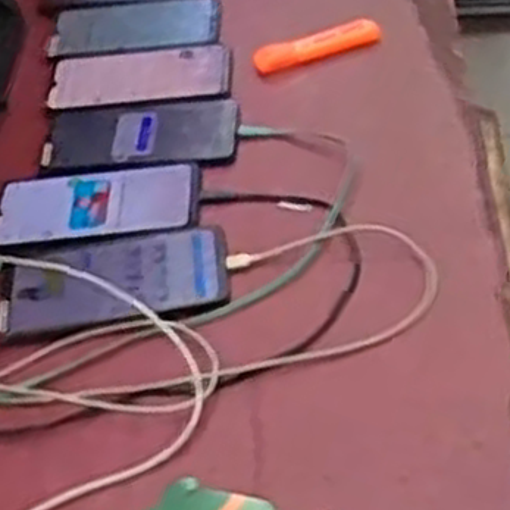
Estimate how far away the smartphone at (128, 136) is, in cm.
93.8
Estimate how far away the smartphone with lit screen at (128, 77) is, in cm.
99.5
